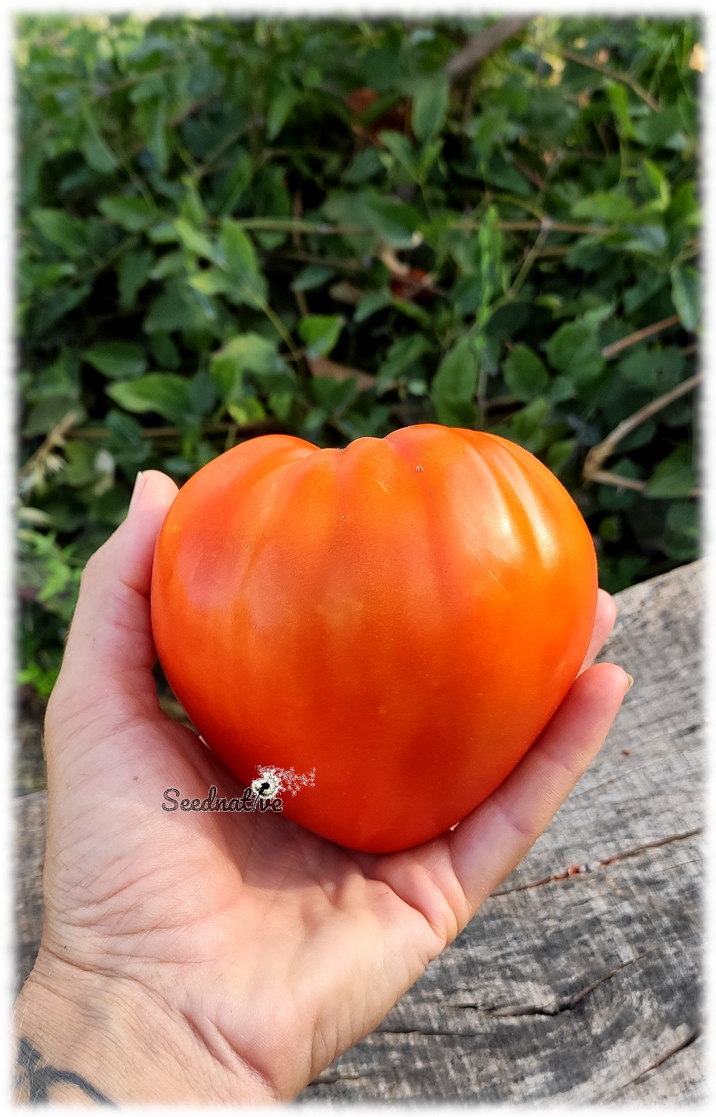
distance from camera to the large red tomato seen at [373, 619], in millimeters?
256 mm
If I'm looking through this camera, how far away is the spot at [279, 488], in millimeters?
273 mm
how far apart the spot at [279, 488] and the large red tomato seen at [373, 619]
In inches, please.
1.6 in
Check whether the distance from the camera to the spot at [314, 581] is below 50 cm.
yes
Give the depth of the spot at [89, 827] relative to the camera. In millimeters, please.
295 mm
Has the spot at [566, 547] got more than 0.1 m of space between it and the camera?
yes
